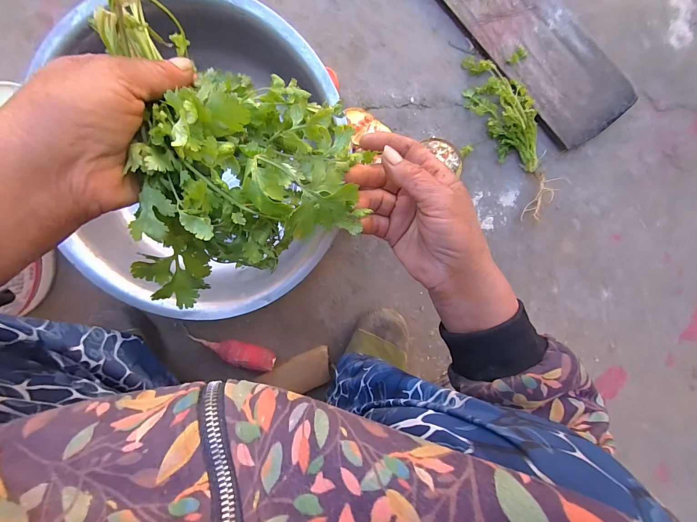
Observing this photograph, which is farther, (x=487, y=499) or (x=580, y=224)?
(x=580, y=224)

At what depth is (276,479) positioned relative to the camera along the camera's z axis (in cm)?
14.0

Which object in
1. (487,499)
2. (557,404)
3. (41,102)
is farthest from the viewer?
(557,404)

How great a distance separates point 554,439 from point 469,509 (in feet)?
0.217

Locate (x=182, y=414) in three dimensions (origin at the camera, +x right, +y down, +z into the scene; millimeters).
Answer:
(-84, 77, 157)

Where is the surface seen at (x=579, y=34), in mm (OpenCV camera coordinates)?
(305, -299, 411)

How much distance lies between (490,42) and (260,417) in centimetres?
50.9

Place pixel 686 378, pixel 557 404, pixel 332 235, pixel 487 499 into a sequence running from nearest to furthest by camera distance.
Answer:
pixel 487 499
pixel 557 404
pixel 332 235
pixel 686 378

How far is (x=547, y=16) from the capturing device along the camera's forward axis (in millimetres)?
408

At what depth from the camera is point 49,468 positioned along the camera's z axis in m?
0.143

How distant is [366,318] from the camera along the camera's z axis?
1.496 feet

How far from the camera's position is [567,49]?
0.412m

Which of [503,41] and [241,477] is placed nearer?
[241,477]

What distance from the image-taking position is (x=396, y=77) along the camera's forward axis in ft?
1.391

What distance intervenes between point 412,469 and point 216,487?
0.299ft

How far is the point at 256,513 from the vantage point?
0.444ft

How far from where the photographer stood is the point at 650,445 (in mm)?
566

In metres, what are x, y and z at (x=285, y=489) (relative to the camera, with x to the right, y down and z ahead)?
(-0.028, 0.100, 0.137)

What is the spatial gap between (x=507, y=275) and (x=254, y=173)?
42.3cm

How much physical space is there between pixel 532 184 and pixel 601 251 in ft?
0.519

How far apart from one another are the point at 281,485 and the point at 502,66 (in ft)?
1.681

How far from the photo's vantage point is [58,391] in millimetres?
227

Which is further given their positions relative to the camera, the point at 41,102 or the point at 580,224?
the point at 580,224
